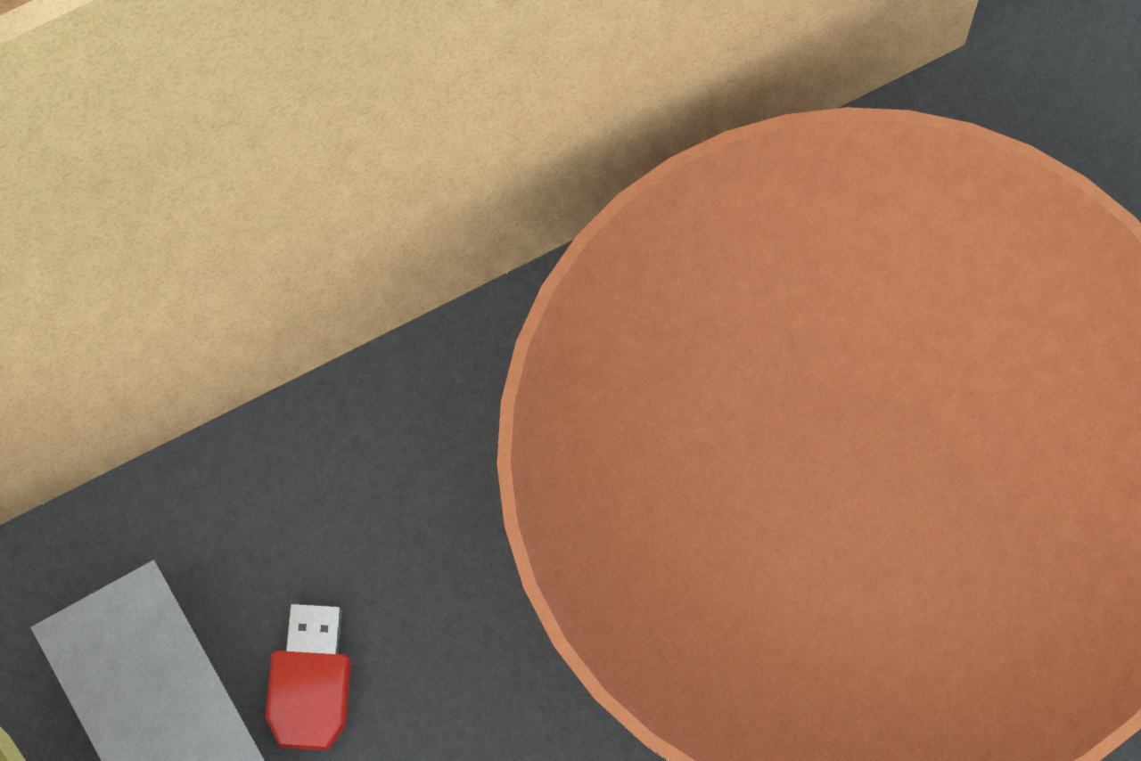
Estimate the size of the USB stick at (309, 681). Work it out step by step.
Physical span ≈ 3.4 cm
Edges: (303, 748), (316, 605)
Span in the image = √((316 − 303)² + (748 − 605)²) = 144 px
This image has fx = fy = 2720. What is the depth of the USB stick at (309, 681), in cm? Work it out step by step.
Depth = focal length × physical span ÷ span in the image = 2720 × 3.4 ÷ 144 = 64.2 cm
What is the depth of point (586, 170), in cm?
65.0
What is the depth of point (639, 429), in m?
0.658
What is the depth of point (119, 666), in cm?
63.5
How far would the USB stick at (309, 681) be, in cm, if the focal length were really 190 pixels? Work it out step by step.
Depth = focal length × physical span ÷ span in the image = 190 × 3.4 ÷ 144 = 4.5 cm
